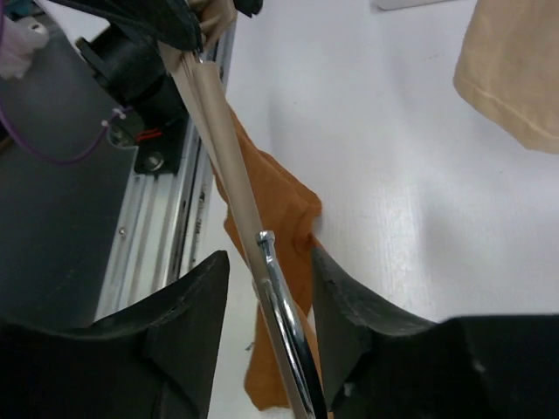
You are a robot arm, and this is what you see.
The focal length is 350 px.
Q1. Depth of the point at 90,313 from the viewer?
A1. ~42.3 cm.

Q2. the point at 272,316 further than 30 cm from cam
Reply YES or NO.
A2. NO.

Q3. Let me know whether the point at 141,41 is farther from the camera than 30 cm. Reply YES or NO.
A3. YES.

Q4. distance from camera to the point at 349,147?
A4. ~42.1 cm.

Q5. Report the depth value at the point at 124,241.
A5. ~45.5 cm.

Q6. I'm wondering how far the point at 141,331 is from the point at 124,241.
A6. ~43.2 cm.

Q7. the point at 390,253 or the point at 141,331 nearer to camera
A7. The point at 141,331.

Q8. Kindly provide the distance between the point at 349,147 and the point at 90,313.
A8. ~38.0 cm.

